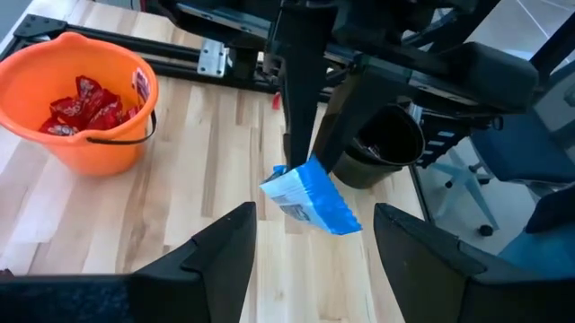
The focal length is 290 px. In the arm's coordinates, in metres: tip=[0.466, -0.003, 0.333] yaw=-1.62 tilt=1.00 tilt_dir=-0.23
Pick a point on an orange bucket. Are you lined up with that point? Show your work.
Orange bucket: pixel (40, 71)
Spot straight below the gripper: (316, 215)
Error right in the picture ≈ -0.279 m
Error up in the picture ≈ 0.260 m
Picture right, in the arm's axes = (cos(yaw), sin(yaw)) = (cos(-1.62), sin(-1.62)) = (-0.049, -0.999)
Picture up, in the arm's axes = (-sin(yaw), cos(yaw)) = (0.999, -0.049)
Move = error right × picture right + error up × picture up = -0.279 × (-0.049, -0.999) + 0.260 × (0.999, -0.049) = (0.273, 0.266) m
New position = tip + move = (0.466, -0.003) + (0.273, 0.266) = (0.739, 0.263) m
Distance to move = √(0.273² + 0.266²) = 0.381 m
Lined up (within 0.02 m)? 0.381 ≥ 0.02, so no
